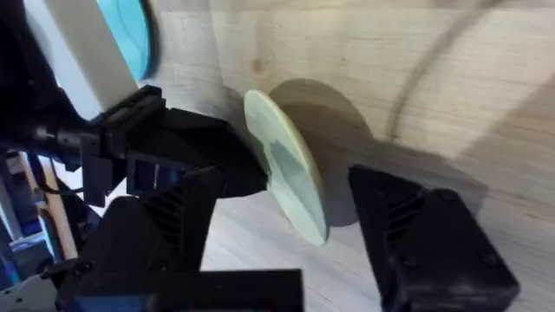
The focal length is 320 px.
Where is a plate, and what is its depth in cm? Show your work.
Pixel: (286, 165)
Endpoints: (263, 93), (315, 245)
Span in the image = sqrt((315 - 263)^2 + (245 - 93)^2) = 161 px
Real span: about 10.5 cm
Distance = focal length * real span / span in the image = 320 * 10.5 / 161 = 20.9 cm
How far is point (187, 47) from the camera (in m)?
0.30
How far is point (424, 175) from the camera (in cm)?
18.3
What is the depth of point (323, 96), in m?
0.21
